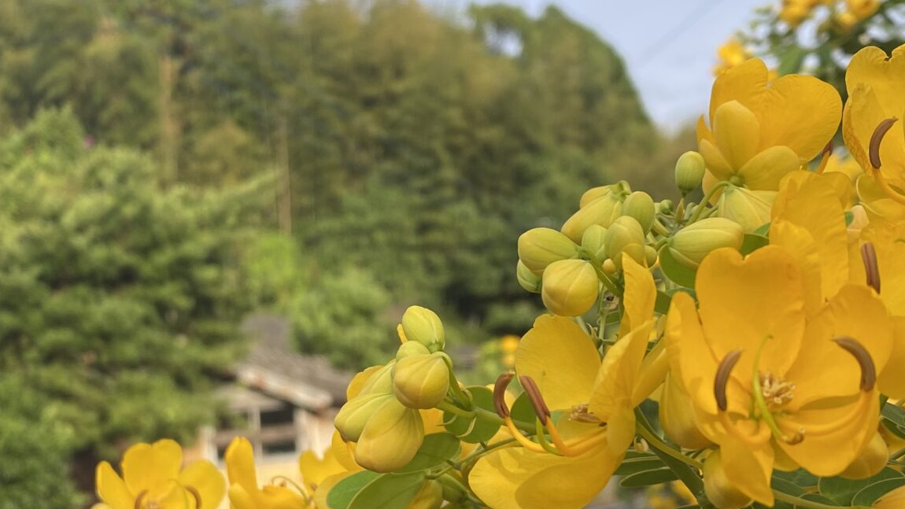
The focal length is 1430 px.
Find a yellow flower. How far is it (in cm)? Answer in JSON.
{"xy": [778, 366], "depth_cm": 23.2}
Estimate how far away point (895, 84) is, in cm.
24.7
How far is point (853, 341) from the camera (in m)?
0.229
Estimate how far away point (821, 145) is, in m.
0.254
